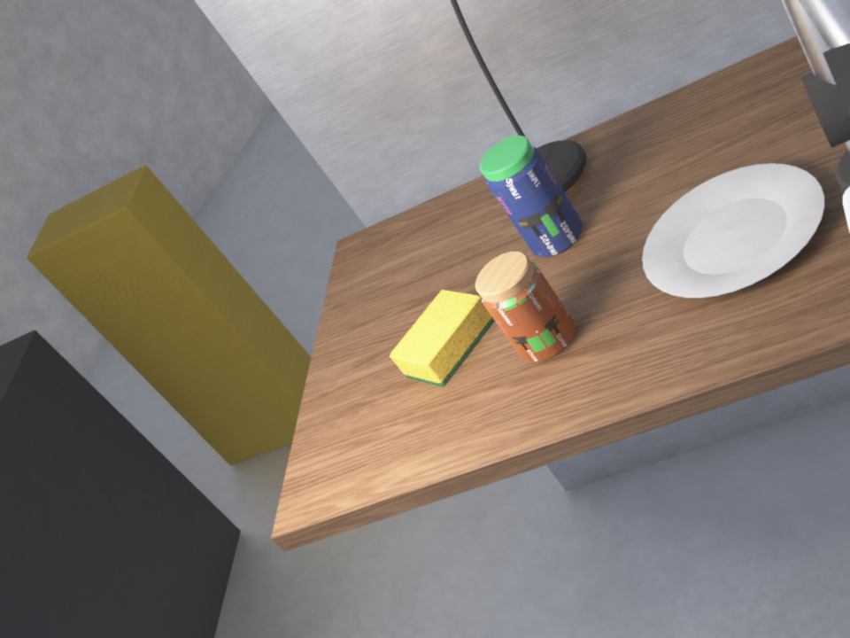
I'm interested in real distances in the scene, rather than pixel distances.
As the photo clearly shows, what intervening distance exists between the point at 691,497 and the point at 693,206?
34.62 inches

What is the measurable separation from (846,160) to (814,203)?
5.2cm

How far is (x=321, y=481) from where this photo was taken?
4.572 feet

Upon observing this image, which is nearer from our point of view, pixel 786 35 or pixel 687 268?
pixel 687 268

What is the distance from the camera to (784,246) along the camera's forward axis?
1234 mm

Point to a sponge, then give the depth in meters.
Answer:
(443, 338), 1.391 meters

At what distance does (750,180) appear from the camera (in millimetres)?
1340

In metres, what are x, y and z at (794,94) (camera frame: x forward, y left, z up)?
(1.428, -0.432, 0.262)

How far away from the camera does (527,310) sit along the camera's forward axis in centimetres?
128.2

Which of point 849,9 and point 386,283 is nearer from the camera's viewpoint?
point 849,9

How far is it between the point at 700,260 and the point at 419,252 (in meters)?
0.449

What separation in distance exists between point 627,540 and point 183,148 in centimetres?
251.4

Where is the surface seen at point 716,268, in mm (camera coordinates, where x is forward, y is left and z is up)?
(1279, -305, 53)

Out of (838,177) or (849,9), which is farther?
(838,177)

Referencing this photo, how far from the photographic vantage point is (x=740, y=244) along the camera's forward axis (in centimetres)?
128.5

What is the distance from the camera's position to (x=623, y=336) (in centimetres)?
128.8

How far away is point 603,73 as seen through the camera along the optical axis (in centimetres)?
170.6

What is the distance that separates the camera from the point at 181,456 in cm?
310.0
